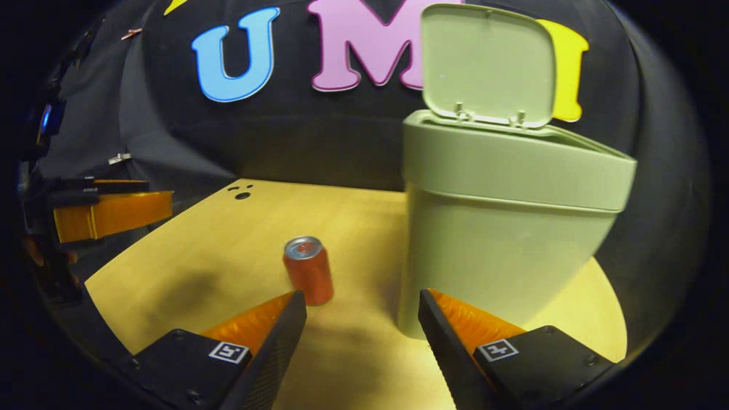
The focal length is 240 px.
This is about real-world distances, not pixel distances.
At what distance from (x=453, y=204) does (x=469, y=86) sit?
0.217m

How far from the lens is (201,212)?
0.607m

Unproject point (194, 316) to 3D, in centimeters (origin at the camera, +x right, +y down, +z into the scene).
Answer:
(-29.9, 22.7, 28.0)

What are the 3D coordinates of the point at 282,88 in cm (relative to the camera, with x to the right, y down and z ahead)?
(-21.0, -33.6, 50.0)

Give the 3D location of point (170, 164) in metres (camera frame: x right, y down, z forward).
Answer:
(-0.764, -0.173, 0.660)

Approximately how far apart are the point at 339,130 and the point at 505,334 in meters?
0.581

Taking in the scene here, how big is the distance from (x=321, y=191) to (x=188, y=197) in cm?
58.5

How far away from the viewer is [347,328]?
29.5 cm

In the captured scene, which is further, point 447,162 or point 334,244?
point 334,244

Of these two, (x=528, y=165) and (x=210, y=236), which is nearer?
(x=528, y=165)

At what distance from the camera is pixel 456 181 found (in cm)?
13.6

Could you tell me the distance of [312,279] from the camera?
0.984 feet

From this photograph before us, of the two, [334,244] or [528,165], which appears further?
[334,244]

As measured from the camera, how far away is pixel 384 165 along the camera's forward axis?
0.619m

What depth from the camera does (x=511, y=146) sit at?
112 millimetres

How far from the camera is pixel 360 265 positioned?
42.2 centimetres

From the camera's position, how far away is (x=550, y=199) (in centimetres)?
11.7

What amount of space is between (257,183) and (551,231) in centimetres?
87.1

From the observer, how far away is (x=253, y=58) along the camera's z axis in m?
0.432

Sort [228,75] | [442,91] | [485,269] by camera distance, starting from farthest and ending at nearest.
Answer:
[228,75], [442,91], [485,269]

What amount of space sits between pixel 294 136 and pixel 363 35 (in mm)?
362

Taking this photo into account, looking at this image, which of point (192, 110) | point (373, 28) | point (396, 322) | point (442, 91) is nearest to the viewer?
point (442, 91)

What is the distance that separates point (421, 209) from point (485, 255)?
0.221 feet
